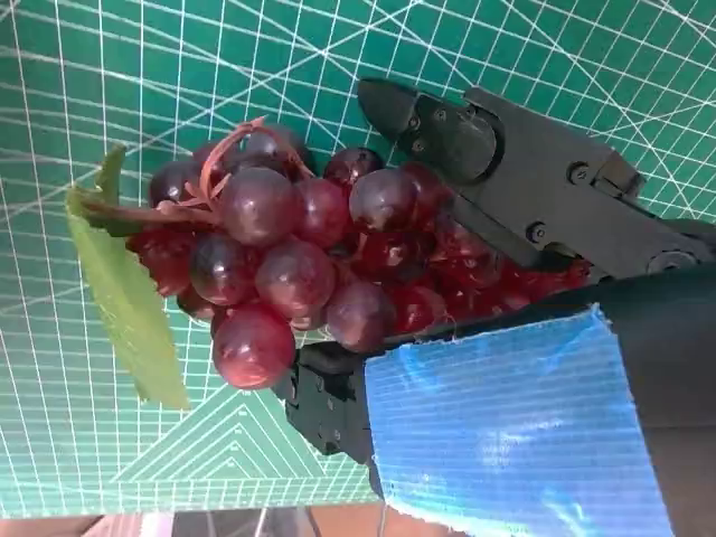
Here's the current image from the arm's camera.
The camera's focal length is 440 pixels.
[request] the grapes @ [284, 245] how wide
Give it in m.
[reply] 0.019 m.
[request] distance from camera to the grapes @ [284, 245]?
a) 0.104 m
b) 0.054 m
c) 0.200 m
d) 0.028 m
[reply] a)
